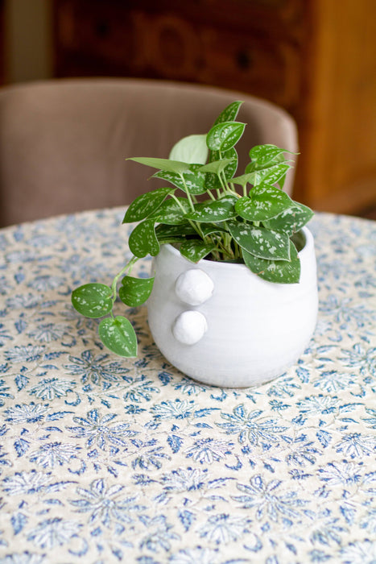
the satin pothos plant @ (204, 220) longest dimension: 231 mm.
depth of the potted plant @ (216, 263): 841 mm.
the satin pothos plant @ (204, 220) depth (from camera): 826 mm.
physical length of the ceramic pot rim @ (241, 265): 126 mm.
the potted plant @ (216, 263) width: 213 mm.
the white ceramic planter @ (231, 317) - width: 148 mm.
